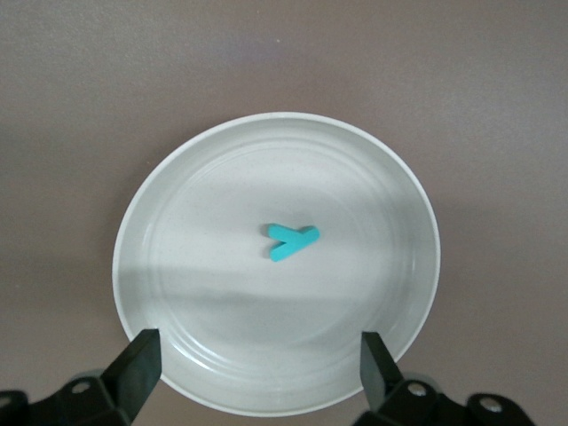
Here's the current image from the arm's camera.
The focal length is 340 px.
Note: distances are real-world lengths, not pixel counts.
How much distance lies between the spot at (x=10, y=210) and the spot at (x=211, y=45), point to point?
~15.3 cm.
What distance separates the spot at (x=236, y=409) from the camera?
~23.3 cm.
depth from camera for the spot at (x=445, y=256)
~24.7 cm.
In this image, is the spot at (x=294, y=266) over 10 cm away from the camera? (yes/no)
Yes.
